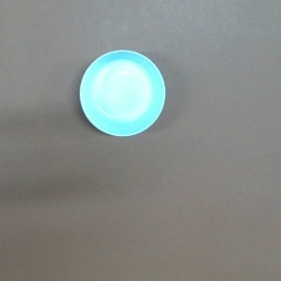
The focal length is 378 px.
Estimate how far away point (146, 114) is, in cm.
56.8
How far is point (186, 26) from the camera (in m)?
0.550
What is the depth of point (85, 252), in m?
0.647
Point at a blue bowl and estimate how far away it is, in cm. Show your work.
Pixel: (123, 92)
Edges: (79, 93), (165, 93)
Apparent size = 165 − 79 = 86 px
Physical size ≈ 12.5 cm
Distance from the camera = focal length × physical size / apparent size = 378 × 12.5 / 86 = 54.9 cm
